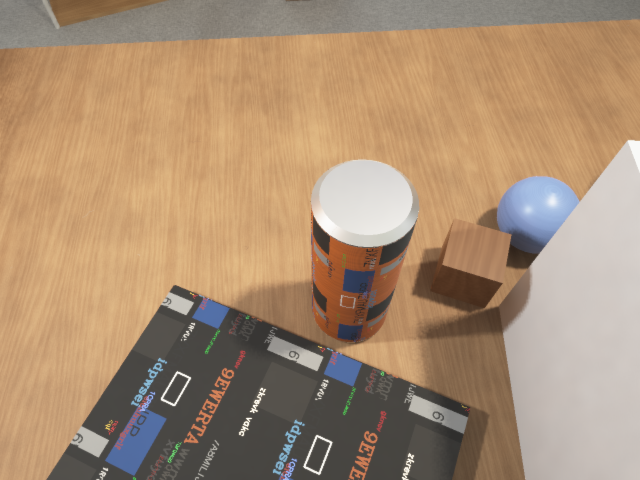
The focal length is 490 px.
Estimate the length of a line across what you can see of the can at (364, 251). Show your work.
Actual size ≈ 5.0 cm
Opposite edges: (311, 251), (406, 251)
Apparent size = 406 − 311 = 95 px
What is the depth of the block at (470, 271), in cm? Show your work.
Actual size ≈ 5.5 cm
Opposite edges: (462, 300), (483, 226)
Apparent size = √((483 − 462)² + (300 − 226)²) = 77 px
Distance from the camera = focal length × actual size / apparent size = 490 × 5.5 / 77 = 35.0 cm
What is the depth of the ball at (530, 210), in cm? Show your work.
Actual size ≈ 5.0 cm
Opposite edges: (511, 236), (556, 179)
Apparent size = √((556 − 511)² + (236 − 179)²) = 73 px
Distance from the camera = focal length × actual size / apparent size = 490 × 5.0 / 73 = 33.6 cm
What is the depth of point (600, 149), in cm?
43.2
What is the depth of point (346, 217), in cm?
22.8
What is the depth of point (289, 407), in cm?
29.6
